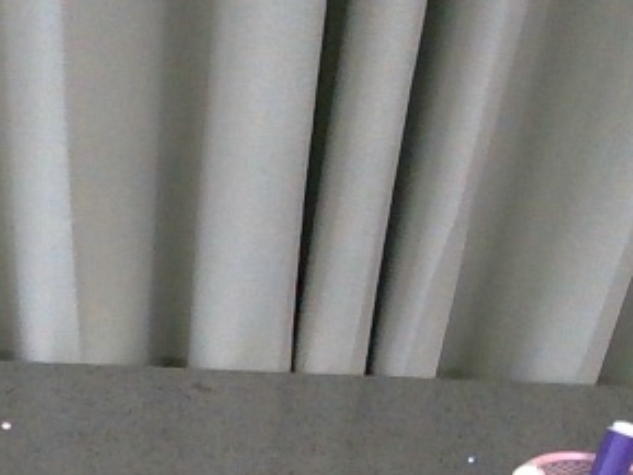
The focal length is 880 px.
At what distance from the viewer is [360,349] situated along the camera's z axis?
67.6 cm

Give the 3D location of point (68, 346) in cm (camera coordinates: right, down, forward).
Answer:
(-18.2, 8.0, 62.5)

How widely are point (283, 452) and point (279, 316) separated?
0.12 meters

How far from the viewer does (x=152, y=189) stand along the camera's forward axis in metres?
0.61

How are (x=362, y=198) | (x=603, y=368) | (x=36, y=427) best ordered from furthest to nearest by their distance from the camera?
(x=603, y=368), (x=362, y=198), (x=36, y=427)

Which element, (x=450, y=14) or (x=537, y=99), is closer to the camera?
(x=450, y=14)

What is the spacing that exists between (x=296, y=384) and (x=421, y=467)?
0.12m

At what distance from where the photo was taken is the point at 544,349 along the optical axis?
2.325ft

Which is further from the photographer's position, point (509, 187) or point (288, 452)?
point (509, 187)

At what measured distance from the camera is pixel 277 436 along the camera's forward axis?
1.926 feet

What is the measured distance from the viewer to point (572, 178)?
0.66m

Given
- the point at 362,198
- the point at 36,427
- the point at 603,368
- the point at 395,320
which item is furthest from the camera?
the point at 603,368

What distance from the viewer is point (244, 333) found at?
2.128ft

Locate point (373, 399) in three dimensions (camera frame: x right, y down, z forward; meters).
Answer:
(0.041, 0.119, 0.646)

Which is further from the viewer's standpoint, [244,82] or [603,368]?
[603,368]

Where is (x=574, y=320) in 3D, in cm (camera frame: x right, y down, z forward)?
(19.0, 6.4, 68.7)

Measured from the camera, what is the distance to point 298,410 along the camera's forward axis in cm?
62.0

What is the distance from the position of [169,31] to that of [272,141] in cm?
9.5

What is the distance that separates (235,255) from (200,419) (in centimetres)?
11.8

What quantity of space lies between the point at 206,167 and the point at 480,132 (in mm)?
179

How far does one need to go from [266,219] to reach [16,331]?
21.6 cm

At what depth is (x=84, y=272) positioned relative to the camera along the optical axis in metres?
0.60

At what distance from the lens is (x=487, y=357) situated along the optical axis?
28.77 inches
